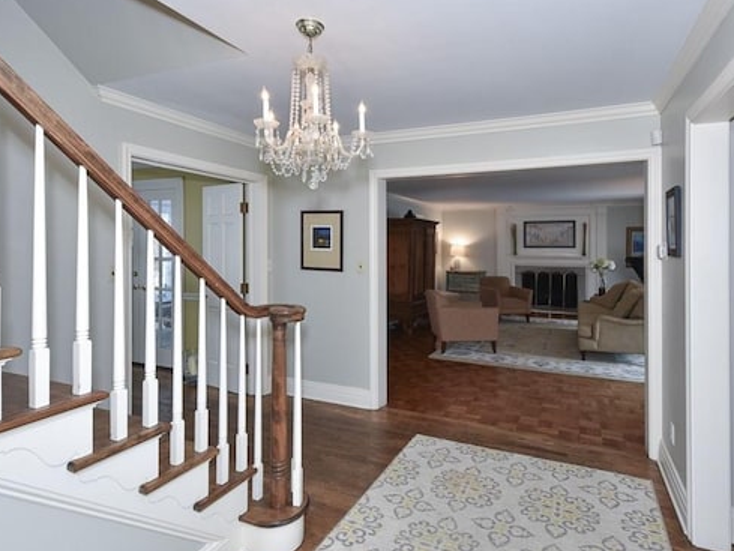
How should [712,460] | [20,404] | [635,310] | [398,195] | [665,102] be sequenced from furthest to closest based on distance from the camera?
[398,195] → [635,310] → [665,102] → [712,460] → [20,404]

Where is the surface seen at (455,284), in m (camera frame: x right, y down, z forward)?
(1.95, 0.20, 9.47)

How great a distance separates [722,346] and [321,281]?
2983mm

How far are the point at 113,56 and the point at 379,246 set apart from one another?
2.20m

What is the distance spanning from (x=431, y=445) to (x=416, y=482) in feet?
1.72

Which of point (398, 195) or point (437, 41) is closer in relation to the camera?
point (437, 41)

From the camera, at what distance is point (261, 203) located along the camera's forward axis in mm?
4171

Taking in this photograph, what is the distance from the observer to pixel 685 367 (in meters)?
2.06

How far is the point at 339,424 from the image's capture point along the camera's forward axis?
3498 mm

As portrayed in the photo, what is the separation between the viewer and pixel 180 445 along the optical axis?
1.71 metres

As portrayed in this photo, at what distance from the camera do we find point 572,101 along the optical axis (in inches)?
112

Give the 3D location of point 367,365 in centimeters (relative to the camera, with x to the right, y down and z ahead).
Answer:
(1, 79, 385)

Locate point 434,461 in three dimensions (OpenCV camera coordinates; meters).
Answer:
(0.45, 1.22, 2.82)

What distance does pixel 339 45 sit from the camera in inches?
87.1

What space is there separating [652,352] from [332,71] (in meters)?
2.68

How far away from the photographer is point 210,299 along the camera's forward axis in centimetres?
452

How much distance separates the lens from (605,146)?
2970mm

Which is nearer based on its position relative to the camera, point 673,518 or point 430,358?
point 673,518

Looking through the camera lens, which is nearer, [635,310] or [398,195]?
[635,310]

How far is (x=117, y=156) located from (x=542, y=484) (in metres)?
3.38

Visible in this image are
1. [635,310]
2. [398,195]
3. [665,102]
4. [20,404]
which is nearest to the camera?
[20,404]

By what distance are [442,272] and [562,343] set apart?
3689 millimetres

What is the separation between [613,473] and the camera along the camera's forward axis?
260 cm
